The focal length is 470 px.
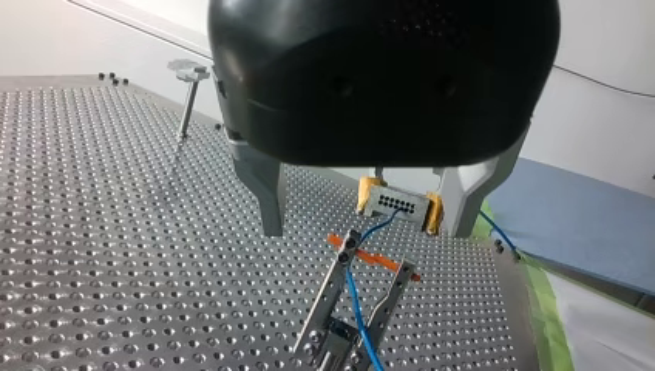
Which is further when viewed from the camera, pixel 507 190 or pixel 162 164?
pixel 507 190

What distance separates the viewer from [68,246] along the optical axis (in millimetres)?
386

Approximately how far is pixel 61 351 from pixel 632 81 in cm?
146.2

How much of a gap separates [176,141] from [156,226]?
0.271 metres

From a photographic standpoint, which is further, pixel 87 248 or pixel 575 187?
pixel 575 187

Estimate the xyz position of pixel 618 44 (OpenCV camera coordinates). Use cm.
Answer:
(77.1, -42.1, 126.9)

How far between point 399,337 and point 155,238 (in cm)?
24.7

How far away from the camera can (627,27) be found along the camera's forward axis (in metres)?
1.252

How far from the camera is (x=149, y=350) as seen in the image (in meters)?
0.324

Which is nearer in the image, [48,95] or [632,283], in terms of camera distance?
[48,95]

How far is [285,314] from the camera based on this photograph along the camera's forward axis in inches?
16.05

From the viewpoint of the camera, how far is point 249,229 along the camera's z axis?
526mm

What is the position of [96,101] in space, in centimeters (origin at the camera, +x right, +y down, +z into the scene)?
(-36.9, -15.4, 73.6)

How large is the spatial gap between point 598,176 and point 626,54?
339 mm

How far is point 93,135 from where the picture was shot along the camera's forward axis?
610 millimetres

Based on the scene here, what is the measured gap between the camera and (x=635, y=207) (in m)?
1.105

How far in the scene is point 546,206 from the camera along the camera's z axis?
39.59 inches
